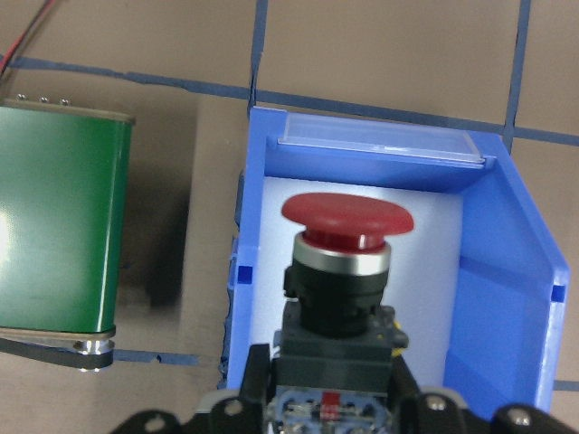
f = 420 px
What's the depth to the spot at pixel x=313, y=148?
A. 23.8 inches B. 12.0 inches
B. 12.0 inches
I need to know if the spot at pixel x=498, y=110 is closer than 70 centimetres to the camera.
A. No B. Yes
B. Yes
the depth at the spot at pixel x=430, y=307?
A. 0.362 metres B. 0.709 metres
A. 0.362 metres
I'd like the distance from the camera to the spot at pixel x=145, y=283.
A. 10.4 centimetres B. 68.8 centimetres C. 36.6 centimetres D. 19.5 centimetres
C. 36.6 centimetres
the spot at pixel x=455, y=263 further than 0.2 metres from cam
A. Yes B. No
A. Yes
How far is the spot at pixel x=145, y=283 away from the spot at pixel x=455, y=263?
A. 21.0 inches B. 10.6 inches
B. 10.6 inches
